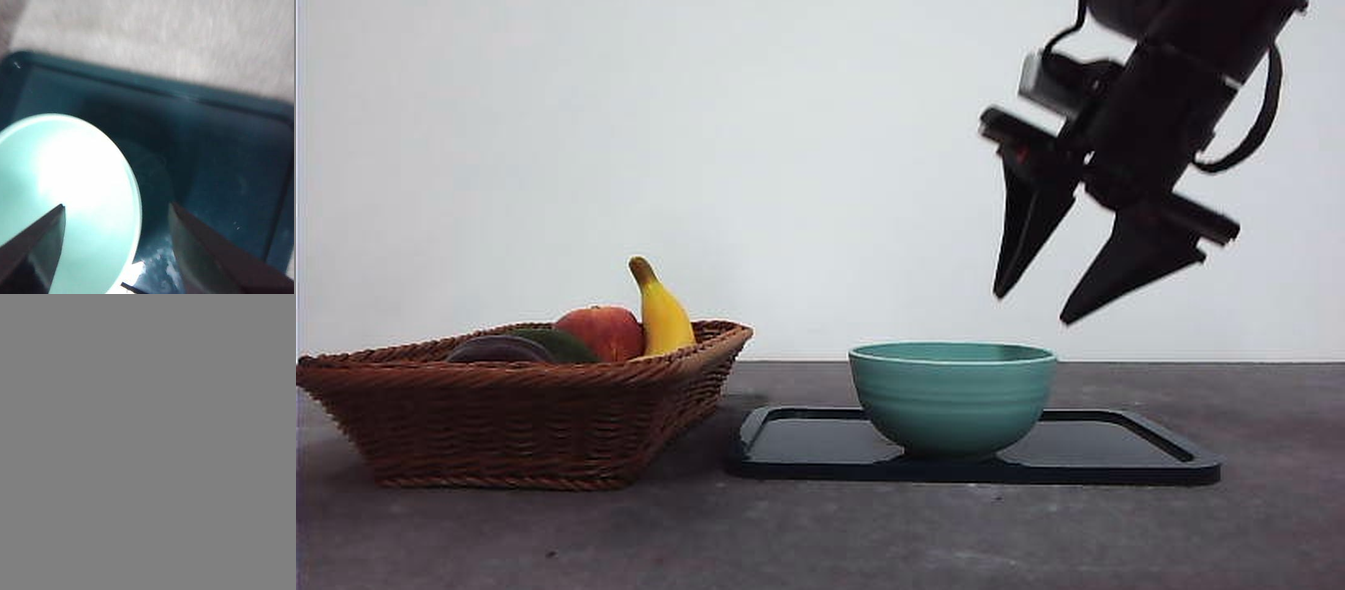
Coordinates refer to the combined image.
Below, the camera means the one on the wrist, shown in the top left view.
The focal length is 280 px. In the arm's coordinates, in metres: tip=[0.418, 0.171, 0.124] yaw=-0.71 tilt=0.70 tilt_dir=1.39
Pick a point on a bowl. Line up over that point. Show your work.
Bowl: pixel (50, 196)
Where the gripper would land: (137, 211)
Error right in the picture ≈ -0.086 m
Error up in the picture ≈ 0.010 m
Picture right, in the arm's axes = (cos(yaw), sin(yaw)) = (cos(-0.71), sin(-0.71)) = (0.758, -0.652)
Picture up, in the arm's axes = (-sin(yaw), cos(yaw)) = (0.652, 0.758)
Move = error right × picture right + error up × picture up = -0.086 × (0.758, -0.652) + 0.010 × (0.652, 0.758) = (-0.059, 0.064) m
Target = tip + move = (0.418, 0.171) + (-0.059, 0.064) = (0.359, 0.235) m
Distance to move = √((-0.059)² + 0.064²) = 0.087 m
Lined up to begin with (within 0.02 m)? 0.087 ≥ 0.02, so no
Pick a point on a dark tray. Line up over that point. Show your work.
Dark tray: pixel (221, 154)
Where the gripper would land: (137, 211)
Error right in the picture ≈ 0.043 m
Error up in the picture ≈ 0.039 m
Picture right, in the arm's axes = (cos(yaw), sin(yaw)) = (cos(-0.71), sin(-0.71)) = (0.758, -0.652)
Picture up, in the arm's axes = (-sin(yaw), cos(yaw)) = (0.652, 0.758)
Move = error right × picture right + error up × picture up = 0.043 × (0.758, -0.652) + 0.039 × (0.652, 0.758) = (0.058, 0.002) m
Target = tip + move = (0.418, 0.171) + (0.058, 0.002) = (0.476, 0.173) m
Distance to move = √(0.058² + 0.002²) = 0.058 m
Lined up to begin with (within 0.02 m)? 0.058 ≥ 0.02, so no
